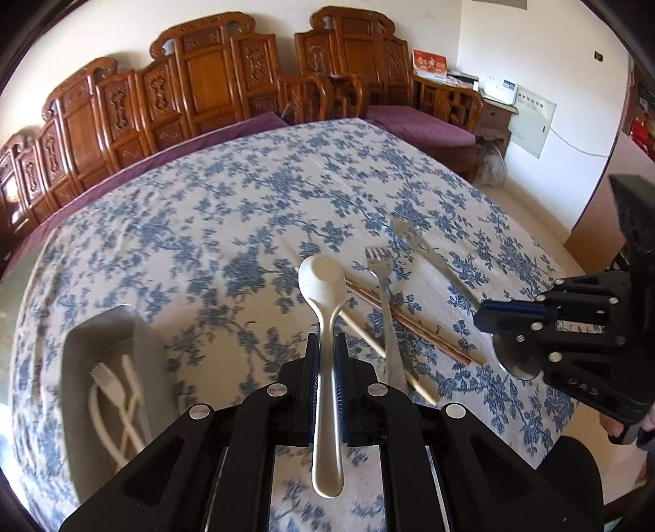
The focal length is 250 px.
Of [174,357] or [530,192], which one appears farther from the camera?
[530,192]

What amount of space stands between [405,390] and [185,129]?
4.278 feet

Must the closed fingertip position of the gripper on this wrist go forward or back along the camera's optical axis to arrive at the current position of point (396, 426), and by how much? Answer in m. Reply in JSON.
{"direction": "back", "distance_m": 0.069}

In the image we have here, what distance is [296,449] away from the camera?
162 millimetres

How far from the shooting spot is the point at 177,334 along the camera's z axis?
222 millimetres

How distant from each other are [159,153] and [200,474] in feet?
4.146

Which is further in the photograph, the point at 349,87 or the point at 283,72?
the point at 283,72

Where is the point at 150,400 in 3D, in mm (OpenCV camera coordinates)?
(-134, 92, 138)

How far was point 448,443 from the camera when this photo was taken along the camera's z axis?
0.054 metres

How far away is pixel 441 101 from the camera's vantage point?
1.011 m

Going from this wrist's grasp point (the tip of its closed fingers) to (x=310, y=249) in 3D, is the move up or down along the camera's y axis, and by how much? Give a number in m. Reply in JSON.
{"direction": "up", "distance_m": 0.069}

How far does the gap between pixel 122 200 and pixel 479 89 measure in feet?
6.461

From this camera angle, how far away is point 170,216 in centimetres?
34.7

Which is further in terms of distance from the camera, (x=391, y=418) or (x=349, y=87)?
(x=349, y=87)

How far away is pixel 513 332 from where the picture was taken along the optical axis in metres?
0.126

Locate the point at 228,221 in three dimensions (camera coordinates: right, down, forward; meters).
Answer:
(-0.139, -0.080, 0.328)

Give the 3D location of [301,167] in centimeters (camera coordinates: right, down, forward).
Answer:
(-4.7, -19.9, 42.2)

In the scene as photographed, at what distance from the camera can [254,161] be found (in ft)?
1.481

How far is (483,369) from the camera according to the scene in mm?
196

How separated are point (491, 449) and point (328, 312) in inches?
4.02

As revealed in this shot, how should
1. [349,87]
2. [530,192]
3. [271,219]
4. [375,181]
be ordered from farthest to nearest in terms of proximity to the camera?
[530,192]
[349,87]
[375,181]
[271,219]

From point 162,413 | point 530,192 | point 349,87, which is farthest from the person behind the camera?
point 530,192

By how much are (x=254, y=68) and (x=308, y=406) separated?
1.352m

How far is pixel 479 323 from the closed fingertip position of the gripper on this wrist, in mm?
111

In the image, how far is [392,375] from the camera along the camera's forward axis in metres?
0.192

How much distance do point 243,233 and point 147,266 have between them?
14.6 centimetres

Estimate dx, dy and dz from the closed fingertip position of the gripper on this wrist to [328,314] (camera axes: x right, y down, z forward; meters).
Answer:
(0.001, -0.015, 0.003)
